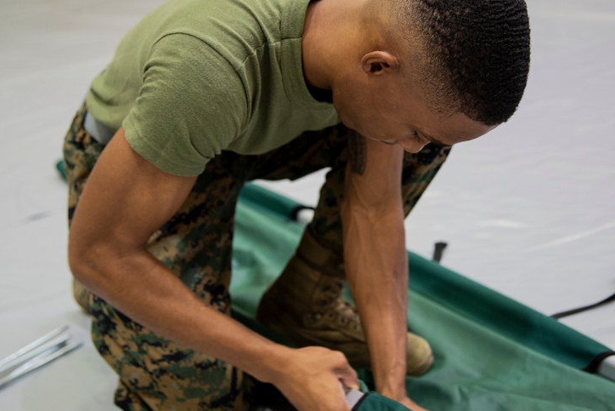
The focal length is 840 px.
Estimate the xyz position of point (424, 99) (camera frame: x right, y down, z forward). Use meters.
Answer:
(0.14, -0.13, 1.02)

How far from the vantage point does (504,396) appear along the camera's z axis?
139cm

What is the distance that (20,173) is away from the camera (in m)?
2.49

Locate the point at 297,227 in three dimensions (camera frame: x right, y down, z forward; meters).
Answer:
(-0.02, 0.05, 1.96)

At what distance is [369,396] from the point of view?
1.16m

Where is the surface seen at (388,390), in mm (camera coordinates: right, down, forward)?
(128, 291, 1323)

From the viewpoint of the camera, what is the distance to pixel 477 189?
84.5 inches

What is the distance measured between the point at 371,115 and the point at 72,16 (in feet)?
12.2

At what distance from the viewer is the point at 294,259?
62.2 inches

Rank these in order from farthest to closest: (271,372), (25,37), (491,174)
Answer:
1. (25,37)
2. (491,174)
3. (271,372)

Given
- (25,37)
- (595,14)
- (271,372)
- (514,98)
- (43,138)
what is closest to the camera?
(514,98)

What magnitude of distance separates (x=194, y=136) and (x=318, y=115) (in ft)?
0.85

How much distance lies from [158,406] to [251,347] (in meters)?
0.28

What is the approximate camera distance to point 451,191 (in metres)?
2.16

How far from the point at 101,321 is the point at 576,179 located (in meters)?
1.29

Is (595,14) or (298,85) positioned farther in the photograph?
(595,14)

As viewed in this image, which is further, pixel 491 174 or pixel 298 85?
pixel 491 174

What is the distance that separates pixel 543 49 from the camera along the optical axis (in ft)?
10.3

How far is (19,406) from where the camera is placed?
151 centimetres

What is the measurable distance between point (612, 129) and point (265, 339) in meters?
1.55

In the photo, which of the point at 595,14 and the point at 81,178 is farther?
the point at 595,14

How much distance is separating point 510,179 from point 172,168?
4.28 feet

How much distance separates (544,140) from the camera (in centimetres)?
236
